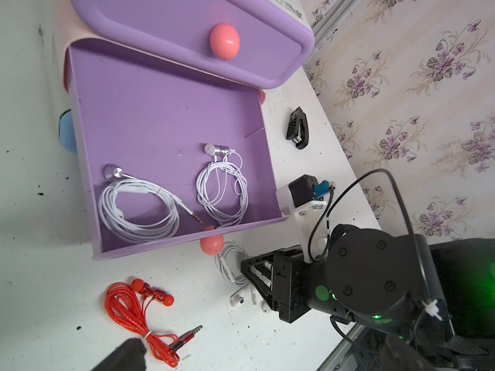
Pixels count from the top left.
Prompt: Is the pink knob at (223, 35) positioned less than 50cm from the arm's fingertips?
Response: Yes

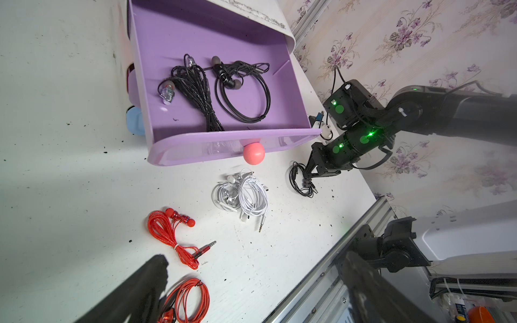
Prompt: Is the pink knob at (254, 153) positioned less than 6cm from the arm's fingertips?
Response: No

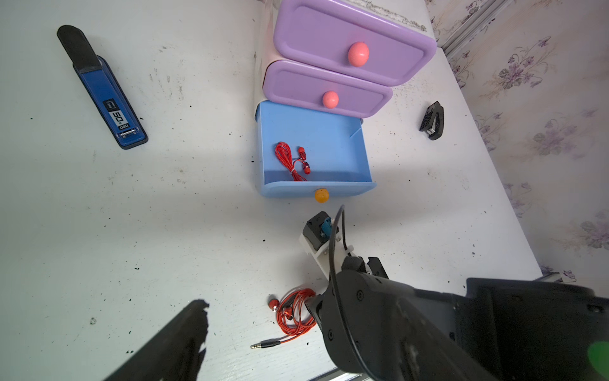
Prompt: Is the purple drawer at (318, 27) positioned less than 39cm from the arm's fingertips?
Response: Yes

